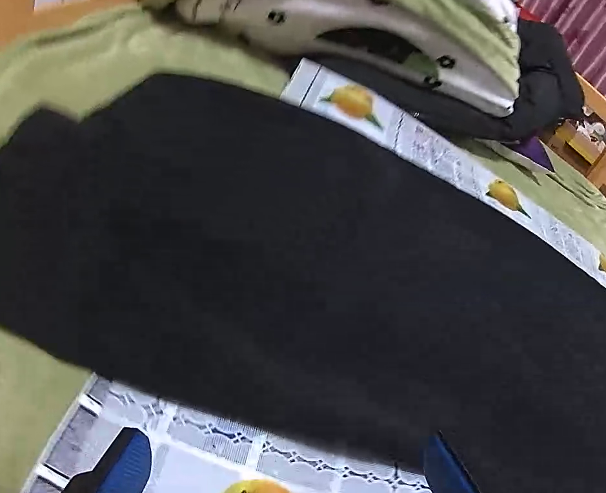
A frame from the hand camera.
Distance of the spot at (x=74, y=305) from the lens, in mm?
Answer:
about 167 mm
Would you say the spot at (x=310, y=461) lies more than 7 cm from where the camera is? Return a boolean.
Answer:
true
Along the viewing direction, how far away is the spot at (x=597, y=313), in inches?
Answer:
about 14.8 in
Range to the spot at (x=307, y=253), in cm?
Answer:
about 23.6 cm
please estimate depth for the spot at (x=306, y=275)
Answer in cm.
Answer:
about 22.4 cm
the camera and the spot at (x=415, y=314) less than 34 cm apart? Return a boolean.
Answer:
true
